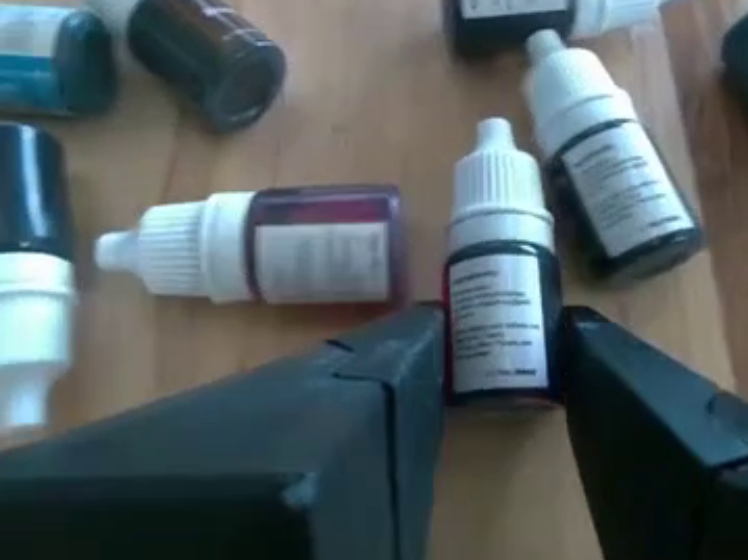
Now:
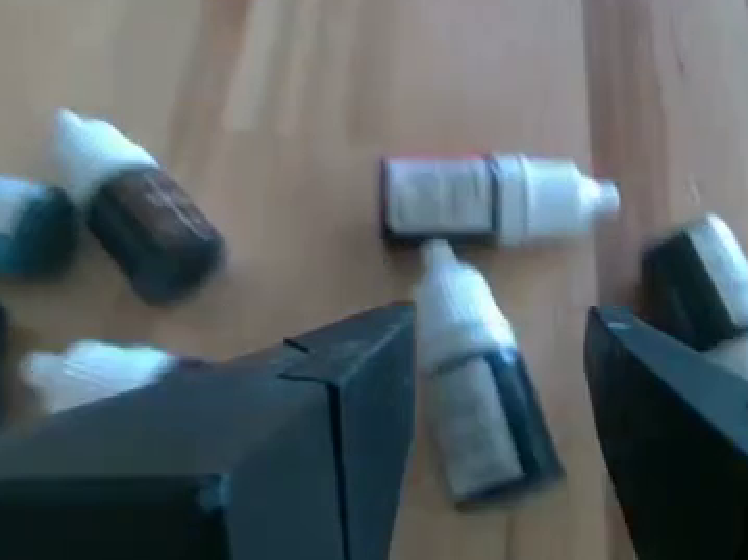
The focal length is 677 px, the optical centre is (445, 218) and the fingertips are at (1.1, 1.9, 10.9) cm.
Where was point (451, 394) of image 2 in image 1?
[580, 167]
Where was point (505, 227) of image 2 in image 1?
[584, 14]
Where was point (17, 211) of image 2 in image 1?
[54, 33]
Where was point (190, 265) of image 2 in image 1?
[253, 79]
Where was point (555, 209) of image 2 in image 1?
out of view
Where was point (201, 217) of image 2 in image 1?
[253, 28]
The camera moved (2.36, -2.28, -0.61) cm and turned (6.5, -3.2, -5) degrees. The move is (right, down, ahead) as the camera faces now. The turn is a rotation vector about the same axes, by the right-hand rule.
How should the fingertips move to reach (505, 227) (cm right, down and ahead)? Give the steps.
Match in image 1: (584, 14)
Lens distortion: small
Corrected for the turn = (584, 14) rotated by (-6.5, 3.2, 5) degrees = (634, 107)
Disparity in x = 634 − 505 = 129 px
Pixels from centre = 634 − 445 = 189 px
Depth = (focal length × move right − pixels from centre × move ahead) / disparity = (677 × 2.36 − 189 × (-0.61)) / 129 = (1597.72 − (-115.29)) / 129 = 1713.01 / 129 = 13.3 cm
Right of the camera = (x − centre x) × depth / focal length = (505 − 445) × 13.3 / 677 = 1.2 cm
Down from the camera = (y − centre y) × depth / focal length = (227 − 218) × 13.3 / 677 = 0.2 cm
From the fingertips = (right, down, depth) − fingertips = (1.2, 0.2, 13.3) − (1.1, 1.9, 10.9) = (0.1, -1.7, 2.4) cm
Between the fingers? no
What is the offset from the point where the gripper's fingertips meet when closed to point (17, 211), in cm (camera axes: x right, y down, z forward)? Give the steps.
Match in image 1: (54, 33)
Lens distortion: small
Corrected for the turn = (54, 33) rotated by (-6.5, 3.2, 5) degrees = (125, 88)
Disparity in y = 88 − 211 = -123 px
Pixels from centre = 88 − 218 = -130 px
Depth = (focal length × move down − pixels from centre × move ahead) / disparity = (677 × (-2.28) − (-130) × (-0.61)) / (-123) = (-1543.56 − 79.3) / (-123) = -1622.86 / (-123) = 13.2 cm
Right of the camera = (x − centre x) × depth / focal length = (17 − 445) × 13.2 / 677 = -8.3 cm
Down from the camera = (y − centre y) × depth / focal length = (211 − 218) × 13.2 / 677 = -0.1 cm
From the fingertips = (right, down, depth) − fingertips = (-8.3, -0.1, 13.2) − (1.1, 1.9, 10.9) = (-9.4, -2.0, 2.3) cm
Between the fingers? no
